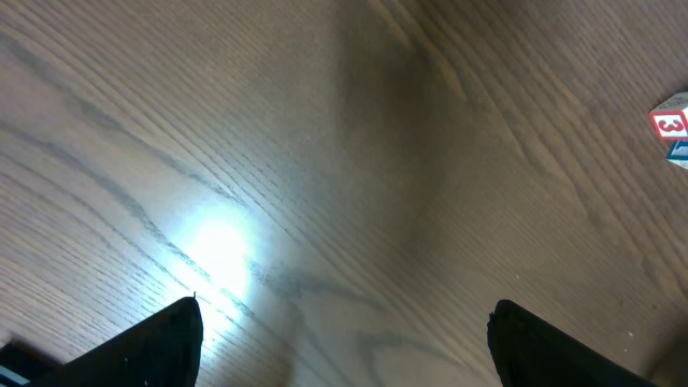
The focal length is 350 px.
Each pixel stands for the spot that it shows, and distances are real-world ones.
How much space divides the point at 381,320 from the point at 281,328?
0.09 meters

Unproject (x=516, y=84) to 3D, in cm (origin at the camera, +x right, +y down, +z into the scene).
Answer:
(14.5, -9.3, 29.5)

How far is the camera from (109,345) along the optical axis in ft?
0.22

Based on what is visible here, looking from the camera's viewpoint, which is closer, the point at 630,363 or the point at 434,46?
the point at 434,46

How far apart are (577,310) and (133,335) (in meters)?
0.39

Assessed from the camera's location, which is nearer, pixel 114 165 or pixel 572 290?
pixel 114 165

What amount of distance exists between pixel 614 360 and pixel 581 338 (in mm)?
49

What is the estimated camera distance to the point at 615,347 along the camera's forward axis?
350 mm

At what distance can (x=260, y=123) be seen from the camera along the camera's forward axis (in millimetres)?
276

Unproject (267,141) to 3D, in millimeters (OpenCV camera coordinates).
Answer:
(-63, -42, 279)

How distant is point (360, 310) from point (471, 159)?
16.4 cm

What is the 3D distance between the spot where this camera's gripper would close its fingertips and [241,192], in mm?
209

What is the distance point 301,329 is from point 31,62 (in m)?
0.29

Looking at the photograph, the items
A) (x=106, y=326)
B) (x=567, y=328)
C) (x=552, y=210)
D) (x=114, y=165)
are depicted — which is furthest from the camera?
(x=567, y=328)

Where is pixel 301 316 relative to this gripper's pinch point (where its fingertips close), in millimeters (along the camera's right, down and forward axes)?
(-38, 74, 211)

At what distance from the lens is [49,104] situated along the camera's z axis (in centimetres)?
25.7

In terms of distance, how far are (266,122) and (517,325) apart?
23.8 cm

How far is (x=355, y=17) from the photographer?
0.27m

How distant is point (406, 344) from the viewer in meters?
0.32

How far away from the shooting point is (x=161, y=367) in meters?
0.08

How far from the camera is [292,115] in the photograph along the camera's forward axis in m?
0.28

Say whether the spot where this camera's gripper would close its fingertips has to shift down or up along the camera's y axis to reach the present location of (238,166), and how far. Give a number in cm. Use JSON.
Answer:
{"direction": "up", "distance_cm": 5.6}

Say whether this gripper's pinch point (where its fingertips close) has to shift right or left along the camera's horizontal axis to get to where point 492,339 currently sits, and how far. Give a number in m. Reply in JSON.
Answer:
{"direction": "right", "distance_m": 0.041}

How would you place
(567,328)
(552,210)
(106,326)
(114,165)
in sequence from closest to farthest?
(114,165) → (106,326) → (552,210) → (567,328)

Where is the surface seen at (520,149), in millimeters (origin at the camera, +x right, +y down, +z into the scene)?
(153, -39, 305)

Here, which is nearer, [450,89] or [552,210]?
[450,89]

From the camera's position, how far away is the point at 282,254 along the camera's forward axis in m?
0.29
